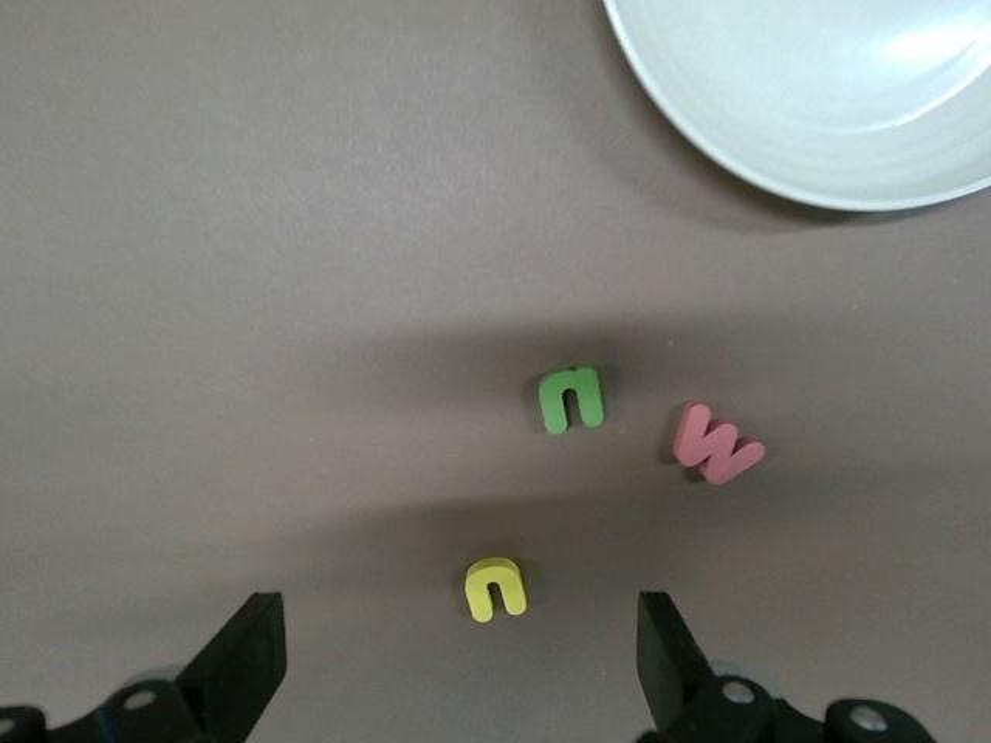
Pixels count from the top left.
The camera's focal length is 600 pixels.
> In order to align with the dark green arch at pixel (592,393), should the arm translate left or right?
Right
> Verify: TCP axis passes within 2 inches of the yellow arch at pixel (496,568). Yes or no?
Yes
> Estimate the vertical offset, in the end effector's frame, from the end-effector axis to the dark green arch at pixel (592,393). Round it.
Up 5 centimeters
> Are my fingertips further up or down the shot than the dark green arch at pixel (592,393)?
Down
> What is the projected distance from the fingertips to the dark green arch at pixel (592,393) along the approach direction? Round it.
7 centimeters
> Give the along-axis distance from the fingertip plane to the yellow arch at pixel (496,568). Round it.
8 centimeters
